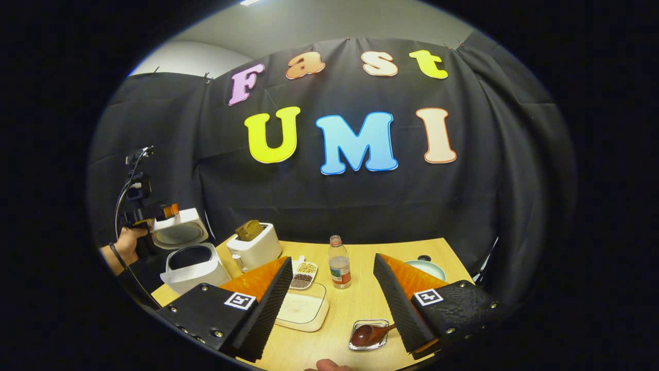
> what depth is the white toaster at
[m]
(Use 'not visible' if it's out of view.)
0.488m
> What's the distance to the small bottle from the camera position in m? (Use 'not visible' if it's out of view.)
0.398m
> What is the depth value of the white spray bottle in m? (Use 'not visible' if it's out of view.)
not visible
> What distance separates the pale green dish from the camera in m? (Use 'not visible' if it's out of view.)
0.418m
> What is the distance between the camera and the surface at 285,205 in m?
0.799m
